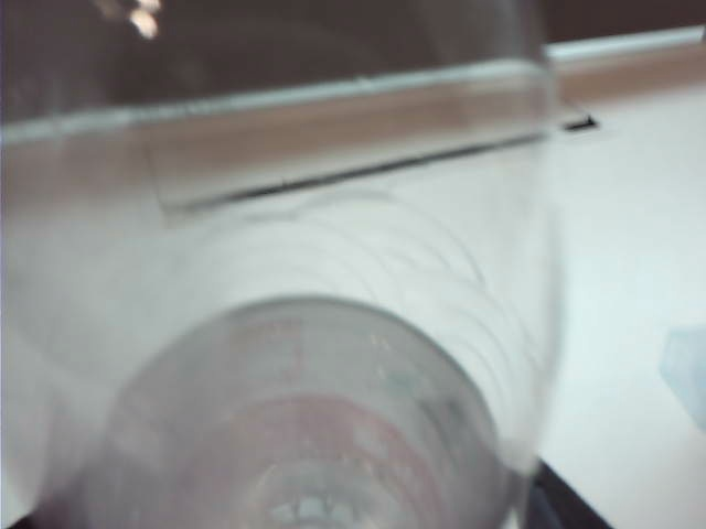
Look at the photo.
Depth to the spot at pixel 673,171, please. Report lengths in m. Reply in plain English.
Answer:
The z-distance from the camera to the spot at pixel 673,171 is 0.404m.
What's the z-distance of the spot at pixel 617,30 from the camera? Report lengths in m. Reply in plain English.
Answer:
From where the picture was taken, the spot at pixel 617,30 is about 0.562m away.
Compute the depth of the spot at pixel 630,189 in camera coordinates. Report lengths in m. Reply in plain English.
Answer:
The z-distance from the camera to the spot at pixel 630,189 is 0.381m.
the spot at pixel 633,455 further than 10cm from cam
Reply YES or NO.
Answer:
YES
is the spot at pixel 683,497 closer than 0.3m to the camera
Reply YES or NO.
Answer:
YES
